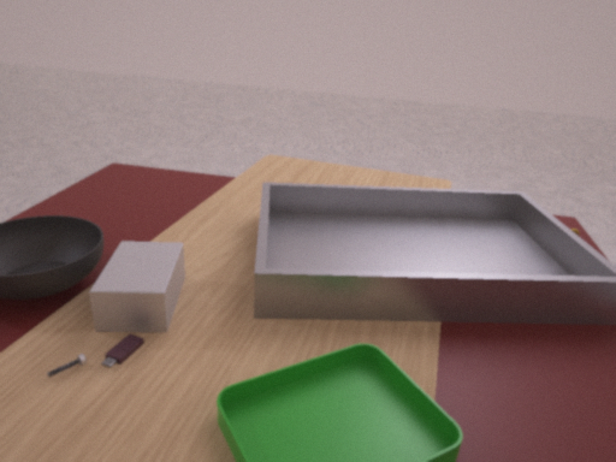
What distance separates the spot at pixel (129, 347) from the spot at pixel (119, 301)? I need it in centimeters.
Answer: 3.5 centimeters
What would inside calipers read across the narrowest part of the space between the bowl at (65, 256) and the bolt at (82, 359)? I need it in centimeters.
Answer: 7.6 centimeters
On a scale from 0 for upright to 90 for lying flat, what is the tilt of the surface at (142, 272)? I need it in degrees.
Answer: 90 degrees
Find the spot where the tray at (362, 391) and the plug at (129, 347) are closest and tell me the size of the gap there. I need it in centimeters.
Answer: 8.6 centimeters
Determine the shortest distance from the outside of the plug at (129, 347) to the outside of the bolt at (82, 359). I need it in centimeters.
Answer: 1.0 centimeters
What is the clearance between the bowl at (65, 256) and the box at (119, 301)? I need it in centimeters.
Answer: 1.5 centimeters
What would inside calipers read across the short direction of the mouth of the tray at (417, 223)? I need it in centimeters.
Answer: 19.5 centimeters
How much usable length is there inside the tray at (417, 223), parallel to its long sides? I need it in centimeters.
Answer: 30.1 centimeters
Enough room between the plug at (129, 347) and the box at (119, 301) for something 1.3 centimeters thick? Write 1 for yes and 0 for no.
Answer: 0
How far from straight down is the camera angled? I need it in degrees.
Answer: 65 degrees
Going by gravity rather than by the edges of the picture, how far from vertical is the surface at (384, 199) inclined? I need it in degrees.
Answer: 0 degrees
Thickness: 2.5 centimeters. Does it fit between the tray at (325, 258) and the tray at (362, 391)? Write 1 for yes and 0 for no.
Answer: 1
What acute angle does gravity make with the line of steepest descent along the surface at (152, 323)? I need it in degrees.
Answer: 0 degrees
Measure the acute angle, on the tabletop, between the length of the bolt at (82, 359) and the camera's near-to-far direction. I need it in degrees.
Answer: 41 degrees
